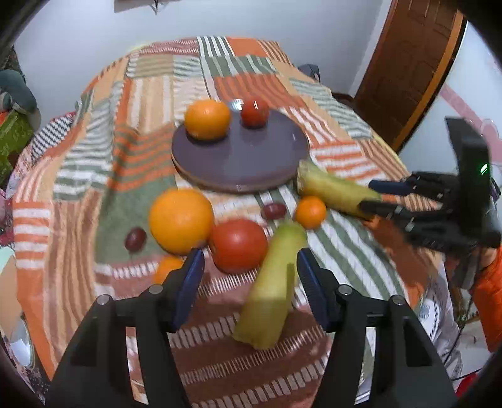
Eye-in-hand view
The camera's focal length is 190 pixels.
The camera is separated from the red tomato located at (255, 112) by 10 inches.
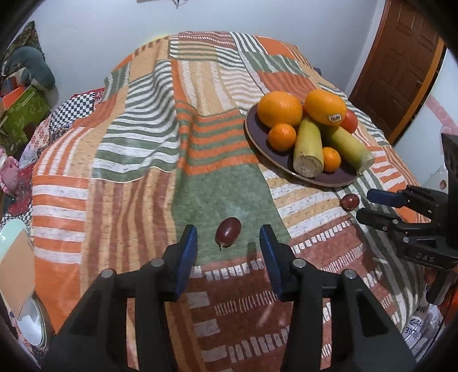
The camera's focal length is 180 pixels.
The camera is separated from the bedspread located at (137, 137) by 8 inches.
